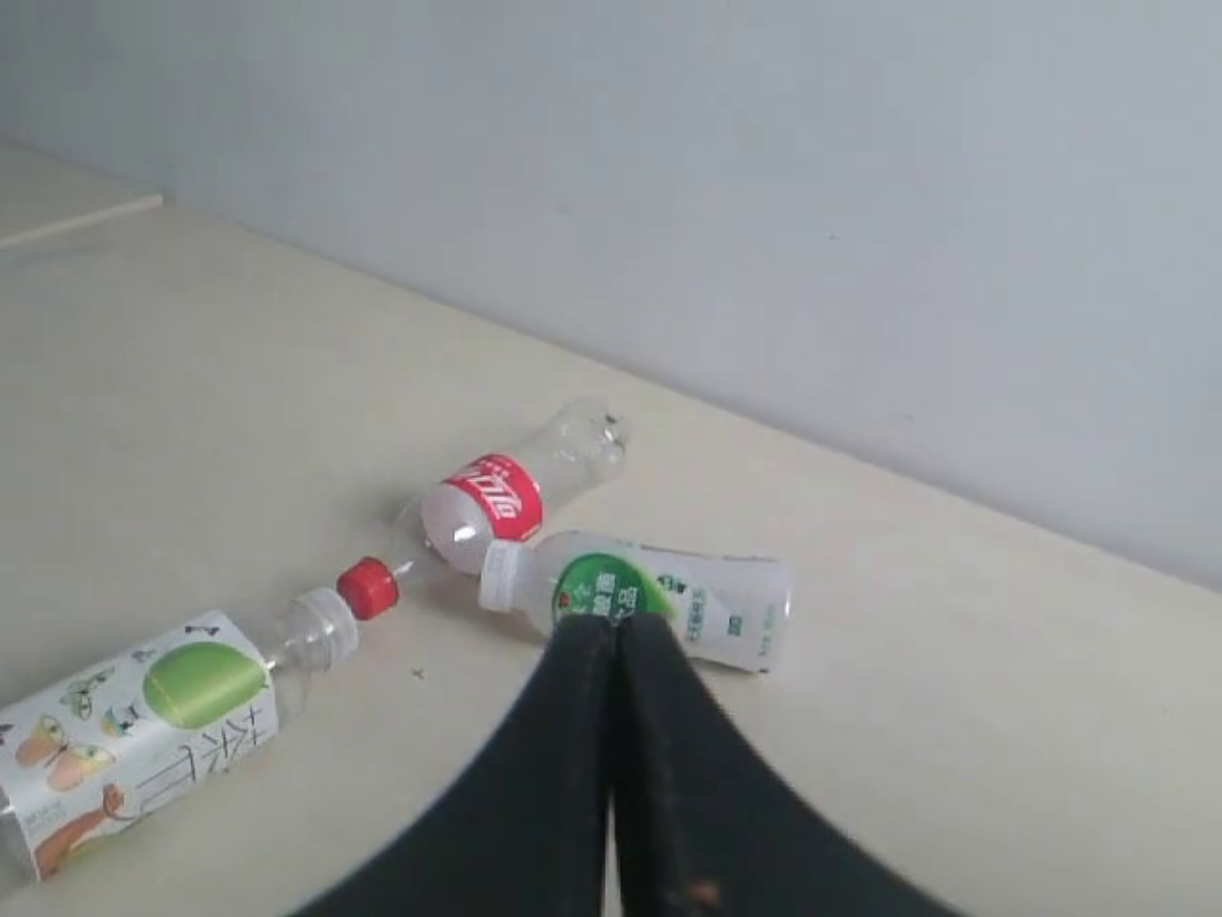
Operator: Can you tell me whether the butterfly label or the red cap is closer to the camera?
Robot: the butterfly label
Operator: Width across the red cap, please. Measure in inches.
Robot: 1.1 inches
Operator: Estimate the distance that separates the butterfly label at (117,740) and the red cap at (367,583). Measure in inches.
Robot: 5.8 inches
